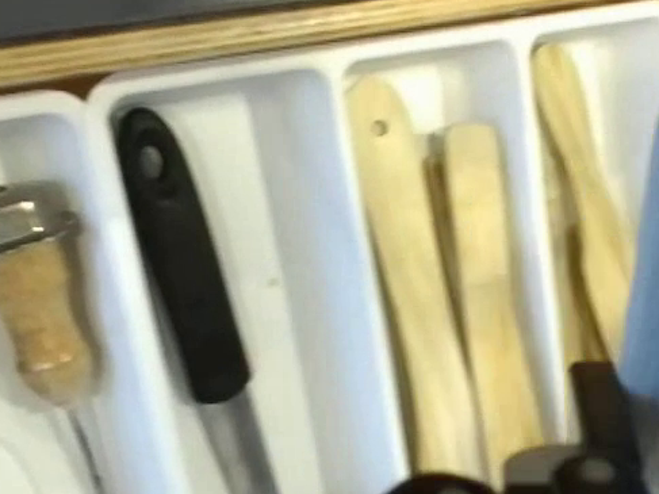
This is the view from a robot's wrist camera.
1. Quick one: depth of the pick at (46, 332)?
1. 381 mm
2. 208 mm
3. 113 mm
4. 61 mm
1.
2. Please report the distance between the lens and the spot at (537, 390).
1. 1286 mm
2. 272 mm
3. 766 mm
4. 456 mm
4.
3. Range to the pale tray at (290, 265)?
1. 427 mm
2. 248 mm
1.
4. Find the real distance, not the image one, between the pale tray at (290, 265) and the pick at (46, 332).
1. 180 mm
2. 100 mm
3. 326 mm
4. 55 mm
2.
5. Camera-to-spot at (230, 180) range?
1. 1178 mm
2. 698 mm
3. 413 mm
3.
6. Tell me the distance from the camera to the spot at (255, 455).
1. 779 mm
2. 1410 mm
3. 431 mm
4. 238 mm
3.
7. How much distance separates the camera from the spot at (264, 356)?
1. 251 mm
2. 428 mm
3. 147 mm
2.
